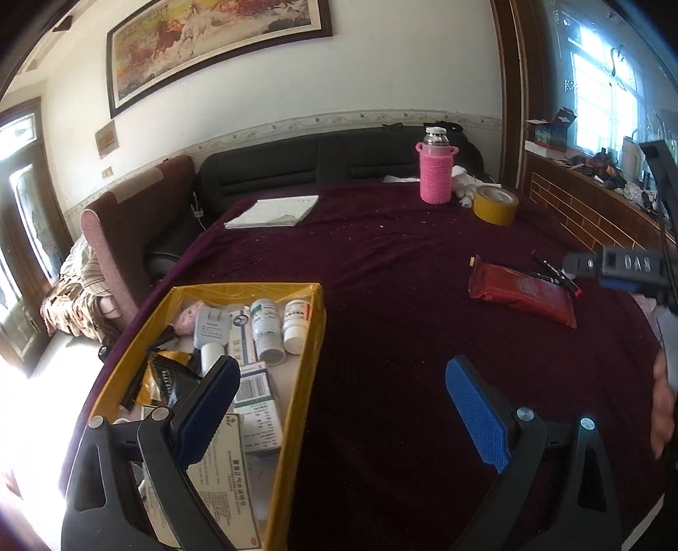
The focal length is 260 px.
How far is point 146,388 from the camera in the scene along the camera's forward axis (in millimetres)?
214

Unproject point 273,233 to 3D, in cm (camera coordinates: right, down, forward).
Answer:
(-13.6, -11.1, 51.7)

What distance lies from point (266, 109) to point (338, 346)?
1723mm

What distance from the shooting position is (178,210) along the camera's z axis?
4.479 feet

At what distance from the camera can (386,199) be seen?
0.603 meters

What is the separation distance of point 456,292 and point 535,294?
0.113 meters

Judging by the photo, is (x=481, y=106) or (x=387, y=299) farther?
(x=481, y=106)

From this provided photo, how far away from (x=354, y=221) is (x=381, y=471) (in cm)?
44.9

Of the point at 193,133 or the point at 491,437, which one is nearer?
the point at 491,437

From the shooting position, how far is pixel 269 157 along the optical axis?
4.542ft

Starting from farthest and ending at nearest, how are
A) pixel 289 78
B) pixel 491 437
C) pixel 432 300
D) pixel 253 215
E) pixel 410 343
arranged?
pixel 289 78 > pixel 253 215 > pixel 432 300 > pixel 410 343 > pixel 491 437

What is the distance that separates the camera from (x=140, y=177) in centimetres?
104.7

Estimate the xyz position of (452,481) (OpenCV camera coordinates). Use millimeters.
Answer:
(89, 153, 148)

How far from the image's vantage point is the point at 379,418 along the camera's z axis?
205mm

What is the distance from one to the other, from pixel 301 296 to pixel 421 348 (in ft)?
0.475

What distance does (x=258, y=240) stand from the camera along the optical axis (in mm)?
498

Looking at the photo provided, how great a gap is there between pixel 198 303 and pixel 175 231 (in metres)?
1.226

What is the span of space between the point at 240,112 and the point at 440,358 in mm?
1847

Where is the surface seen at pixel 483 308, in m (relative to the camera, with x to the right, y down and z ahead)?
(0.182, 0.027, 0.293)

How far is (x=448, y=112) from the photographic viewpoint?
136.1cm

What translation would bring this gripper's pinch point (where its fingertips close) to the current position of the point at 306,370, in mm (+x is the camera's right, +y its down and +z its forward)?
(-29, 38, 89)

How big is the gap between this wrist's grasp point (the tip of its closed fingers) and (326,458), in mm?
117

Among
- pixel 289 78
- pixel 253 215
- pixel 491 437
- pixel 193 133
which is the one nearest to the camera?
pixel 491 437

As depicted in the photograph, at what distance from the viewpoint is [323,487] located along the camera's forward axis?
6.27 inches

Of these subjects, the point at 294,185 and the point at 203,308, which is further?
the point at 294,185

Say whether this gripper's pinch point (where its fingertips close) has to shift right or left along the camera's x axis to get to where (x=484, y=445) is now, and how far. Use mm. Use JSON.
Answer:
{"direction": "right", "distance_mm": 48}

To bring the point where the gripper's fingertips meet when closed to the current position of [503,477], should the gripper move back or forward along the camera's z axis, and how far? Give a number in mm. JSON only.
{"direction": "back", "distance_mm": 89}
